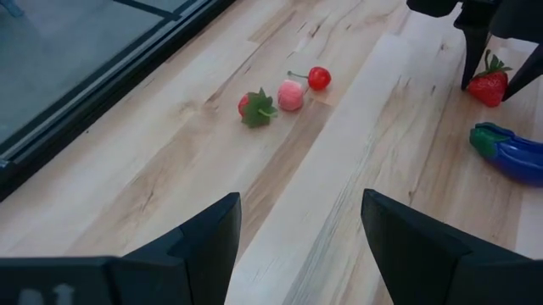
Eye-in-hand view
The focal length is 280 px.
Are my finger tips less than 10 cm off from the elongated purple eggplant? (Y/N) N.
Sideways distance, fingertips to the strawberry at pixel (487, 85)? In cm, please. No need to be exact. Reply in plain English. I'd say 20 cm right.
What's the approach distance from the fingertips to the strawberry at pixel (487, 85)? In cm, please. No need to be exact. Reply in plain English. Around 18 cm forward.
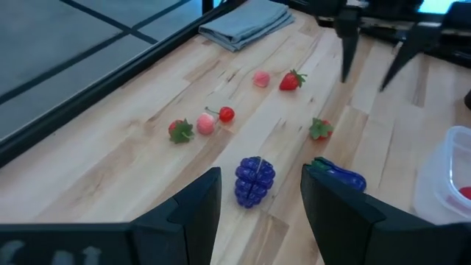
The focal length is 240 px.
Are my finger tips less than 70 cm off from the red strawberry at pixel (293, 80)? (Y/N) Y.
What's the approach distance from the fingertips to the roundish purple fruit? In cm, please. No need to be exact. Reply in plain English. Around 16 cm forward.
